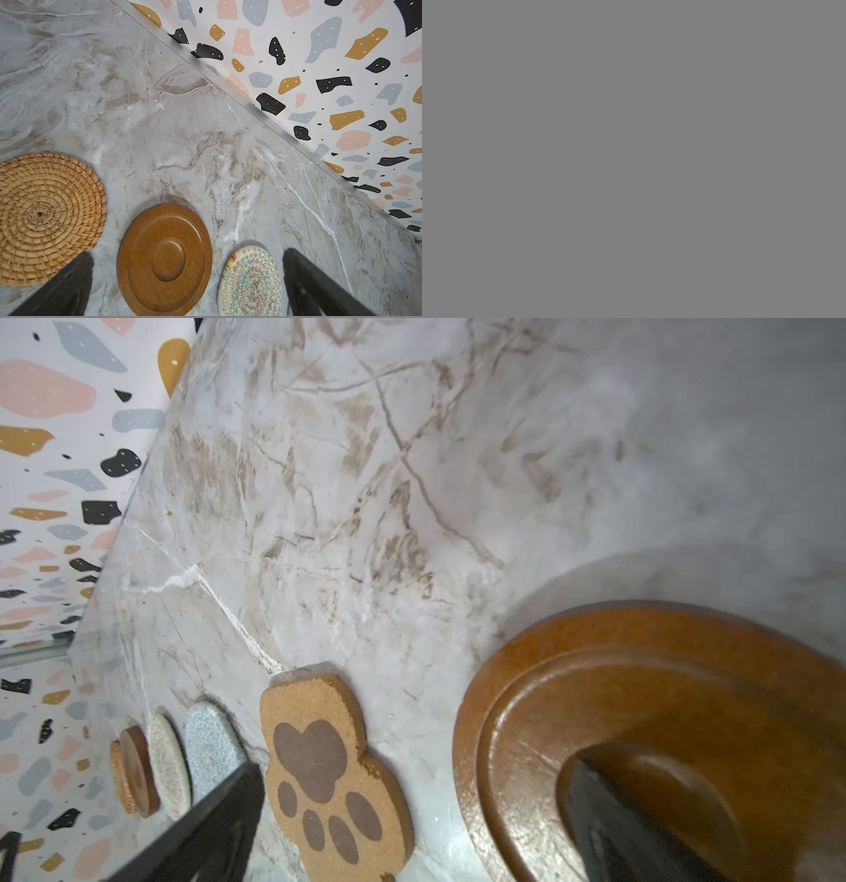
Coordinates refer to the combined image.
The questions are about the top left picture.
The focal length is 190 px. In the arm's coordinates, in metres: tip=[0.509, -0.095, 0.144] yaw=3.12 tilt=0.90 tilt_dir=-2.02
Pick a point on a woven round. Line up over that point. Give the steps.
Woven round: pixel (32, 219)
Spot straight below the gripper: (128, 244)
Error right in the image ≈ -0.084 m
Error up in the image ≈ 0.022 m
Image right, in the arm's axes = (cos(yaw), sin(yaw)) = (cos(3.12), sin(3.12)) = (-1.000, 0.022)
Image up, in the arm's axes = (-sin(yaw), cos(yaw)) = (-0.022, -1.000)
Move = error right × image right + error up × image up = -0.084 × (-1.000, 0.022) + 0.022 × (-0.022, -1.000) = (0.084, -0.024) m
Goal = tip + move = (0.509, -0.095) + (0.084, -0.024) = (0.593, -0.119) m
Length of the move = √(0.084² + (-0.024)²) = 0.087 m
Already lined up (within 0.02 m)? 0.087 ≥ 0.02, so no
